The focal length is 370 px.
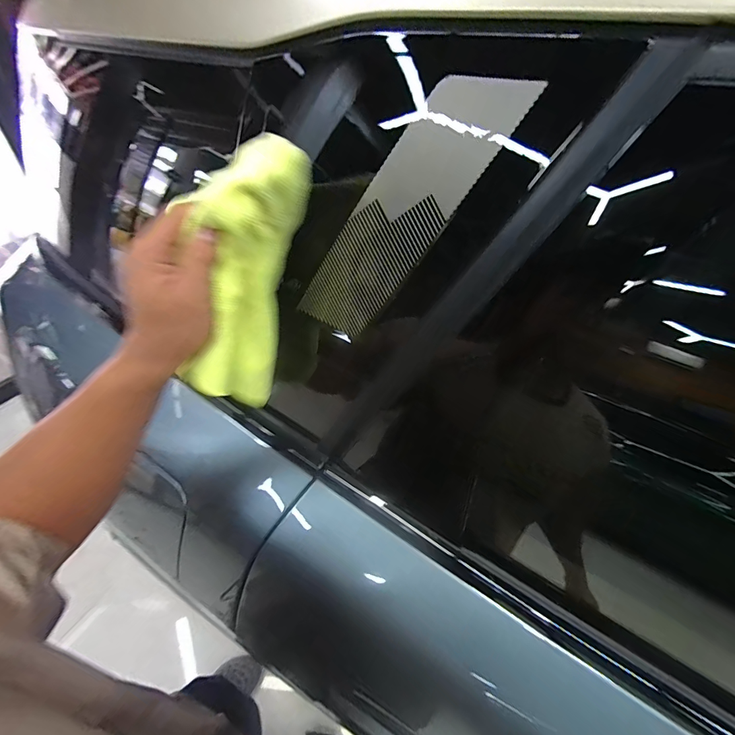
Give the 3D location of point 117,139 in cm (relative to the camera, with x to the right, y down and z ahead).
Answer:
(-63.3, -57.6, 93.6)

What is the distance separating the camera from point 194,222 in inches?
9.85

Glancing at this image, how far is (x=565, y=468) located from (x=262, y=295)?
58.8cm

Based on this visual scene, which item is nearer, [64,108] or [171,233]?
[171,233]

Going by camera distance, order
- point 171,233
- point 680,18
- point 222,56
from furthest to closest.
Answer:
point 222,56 → point 171,233 → point 680,18

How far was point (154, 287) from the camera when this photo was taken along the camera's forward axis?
251mm

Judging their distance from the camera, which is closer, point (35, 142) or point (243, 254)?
point (243, 254)

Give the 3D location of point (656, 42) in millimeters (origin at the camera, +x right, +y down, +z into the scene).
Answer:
(146, -164, 187)

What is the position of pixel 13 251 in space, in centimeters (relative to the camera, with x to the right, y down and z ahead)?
(-70.5, -23.2, 73.7)

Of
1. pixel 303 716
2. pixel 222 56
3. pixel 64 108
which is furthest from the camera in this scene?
pixel 303 716

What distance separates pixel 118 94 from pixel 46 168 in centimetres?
26.0

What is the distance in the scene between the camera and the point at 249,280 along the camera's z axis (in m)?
0.275

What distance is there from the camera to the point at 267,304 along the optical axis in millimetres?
305

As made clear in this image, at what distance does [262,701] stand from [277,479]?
3.054 ft

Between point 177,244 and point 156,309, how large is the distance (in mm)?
47

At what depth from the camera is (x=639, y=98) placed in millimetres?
196

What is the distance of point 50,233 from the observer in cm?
80.3

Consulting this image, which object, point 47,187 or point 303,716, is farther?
point 303,716

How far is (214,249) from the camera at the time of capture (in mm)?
260

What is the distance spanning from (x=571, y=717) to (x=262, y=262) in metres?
1.510

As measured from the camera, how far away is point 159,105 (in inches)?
41.54

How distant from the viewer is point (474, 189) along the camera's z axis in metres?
0.242

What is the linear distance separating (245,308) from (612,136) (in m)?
0.256
